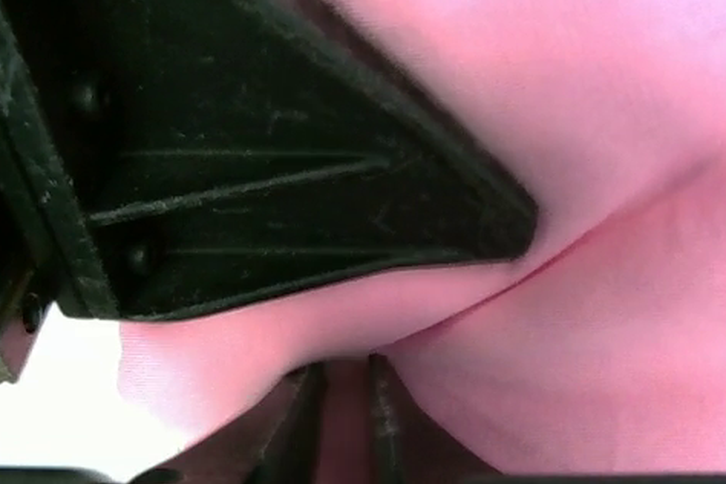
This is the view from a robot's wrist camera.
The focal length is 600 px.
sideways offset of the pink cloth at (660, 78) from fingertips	0.053 m to the right
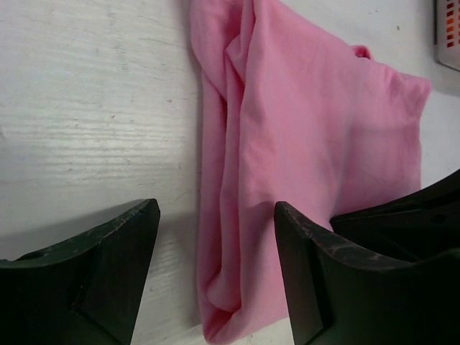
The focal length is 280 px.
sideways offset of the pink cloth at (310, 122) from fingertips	0.069 m to the right
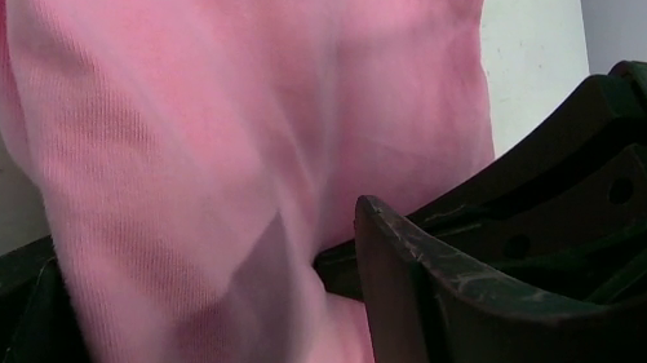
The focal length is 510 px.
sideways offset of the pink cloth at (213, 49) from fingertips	0.011 m to the left
